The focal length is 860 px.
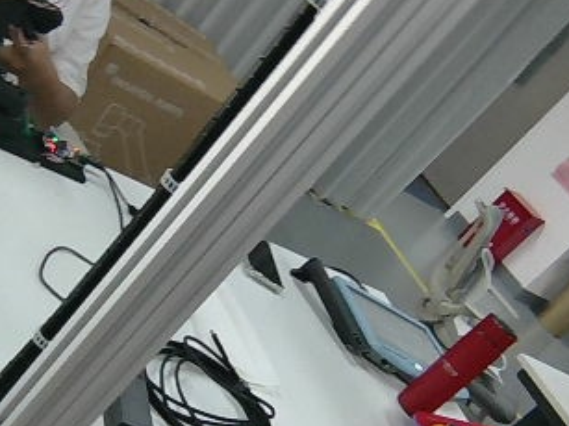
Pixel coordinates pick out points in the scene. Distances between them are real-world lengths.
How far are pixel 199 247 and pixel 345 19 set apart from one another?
168 millimetres

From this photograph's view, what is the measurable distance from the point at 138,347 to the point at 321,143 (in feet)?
0.642

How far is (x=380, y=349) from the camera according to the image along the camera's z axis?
1.529 m

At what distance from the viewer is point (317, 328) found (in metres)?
1.493

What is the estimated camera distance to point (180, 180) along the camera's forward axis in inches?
22.10

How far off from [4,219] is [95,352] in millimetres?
528

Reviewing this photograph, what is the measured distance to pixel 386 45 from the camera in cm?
51.1

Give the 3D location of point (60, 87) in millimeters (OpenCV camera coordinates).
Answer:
(-384, -215, 1464)

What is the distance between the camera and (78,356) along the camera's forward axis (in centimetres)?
58.2

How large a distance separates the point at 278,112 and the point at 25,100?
78.6 centimetres

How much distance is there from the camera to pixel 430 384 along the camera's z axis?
1.468 meters

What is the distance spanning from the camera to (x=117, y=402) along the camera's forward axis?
0.888 metres

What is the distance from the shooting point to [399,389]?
1.536 m

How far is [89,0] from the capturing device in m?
1.636

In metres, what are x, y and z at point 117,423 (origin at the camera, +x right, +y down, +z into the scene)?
(-0.173, 0.218, 0.870)

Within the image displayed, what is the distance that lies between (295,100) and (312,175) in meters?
0.059

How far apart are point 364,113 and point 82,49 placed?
1.237 m

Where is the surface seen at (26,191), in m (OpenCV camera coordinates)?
(-0.350, -0.030, 1.151)
